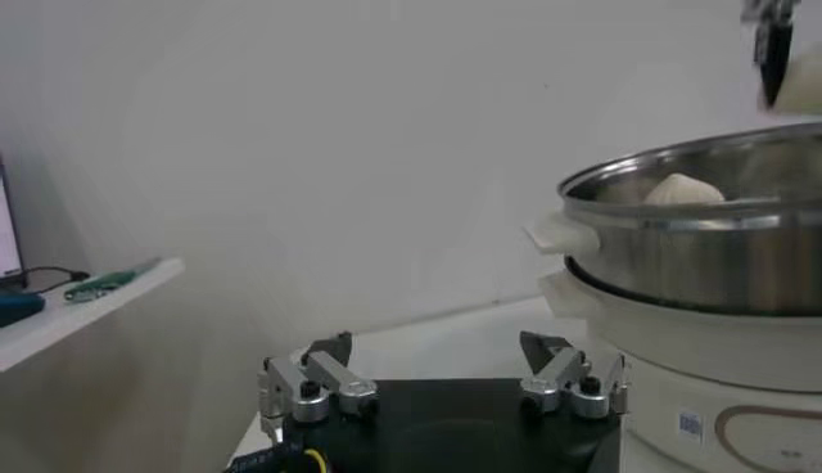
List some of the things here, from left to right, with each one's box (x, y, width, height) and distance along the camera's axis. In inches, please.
1. dark blue object: [0, 294, 45, 34]; 16.5 in
2. laptop: [0, 156, 27, 132]; 23.7 in
3. stainless steel steamer basket: [527, 123, 295, 193]; 9.6 in
4. white electric steamer pot: [527, 125, 295, 348]; 10.6 in

